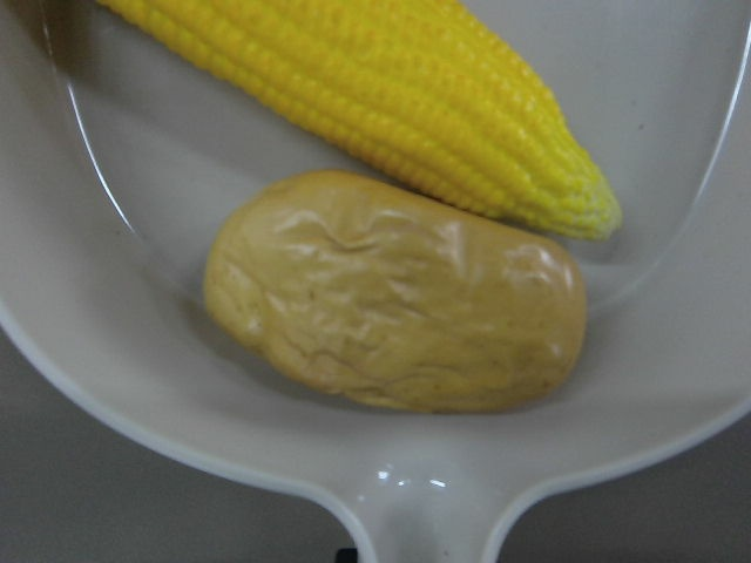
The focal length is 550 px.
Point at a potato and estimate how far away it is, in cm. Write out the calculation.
Pixel: (384, 296)
Opposite edges: (214, 242), (575, 360)
Span in the image = √((575 − 214)² + (360 − 242)²) = 380 px
Actual span ≈ 9.6 cm
Depth = focal length × actual span ÷ span in the image = 550 × 9.6 ÷ 380 = 13.9 cm
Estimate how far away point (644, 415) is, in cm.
14.0
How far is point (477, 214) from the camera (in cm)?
15.2
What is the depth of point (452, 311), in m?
0.131
